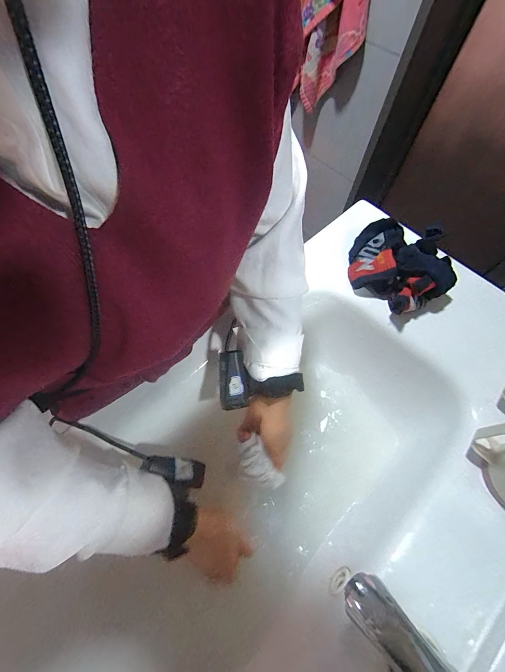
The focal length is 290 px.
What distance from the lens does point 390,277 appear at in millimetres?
421

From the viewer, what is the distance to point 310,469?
1.471ft

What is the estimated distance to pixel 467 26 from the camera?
84.0cm

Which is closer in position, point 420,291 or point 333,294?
point 420,291

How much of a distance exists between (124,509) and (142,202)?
0.809 ft

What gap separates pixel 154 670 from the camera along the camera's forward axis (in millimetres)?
316

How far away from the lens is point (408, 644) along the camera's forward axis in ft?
0.62

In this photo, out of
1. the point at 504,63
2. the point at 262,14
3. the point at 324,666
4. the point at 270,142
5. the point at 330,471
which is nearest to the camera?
the point at 262,14

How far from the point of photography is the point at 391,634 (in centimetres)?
19.3

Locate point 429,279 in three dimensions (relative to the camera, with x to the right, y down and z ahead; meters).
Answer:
(0.234, -0.074, 0.385)

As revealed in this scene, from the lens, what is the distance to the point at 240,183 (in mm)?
208

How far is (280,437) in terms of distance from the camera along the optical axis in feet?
1.18

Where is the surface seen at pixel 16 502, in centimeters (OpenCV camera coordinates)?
(-15.2, 10.8, 18.8)

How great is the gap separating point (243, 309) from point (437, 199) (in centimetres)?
118.6

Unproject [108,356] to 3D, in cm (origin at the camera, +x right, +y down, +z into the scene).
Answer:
(-11.2, 1.6, 22.7)

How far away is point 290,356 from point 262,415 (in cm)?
8.5

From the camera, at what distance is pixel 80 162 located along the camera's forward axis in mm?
130

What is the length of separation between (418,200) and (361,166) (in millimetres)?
311

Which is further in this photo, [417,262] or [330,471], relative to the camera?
[330,471]

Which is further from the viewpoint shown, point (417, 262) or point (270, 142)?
point (417, 262)

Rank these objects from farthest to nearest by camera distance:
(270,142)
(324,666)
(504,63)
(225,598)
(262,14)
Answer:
(504,63) → (225,598) → (324,666) → (270,142) → (262,14)

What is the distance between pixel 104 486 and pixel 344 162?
1239 mm

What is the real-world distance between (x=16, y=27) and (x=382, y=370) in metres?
0.49
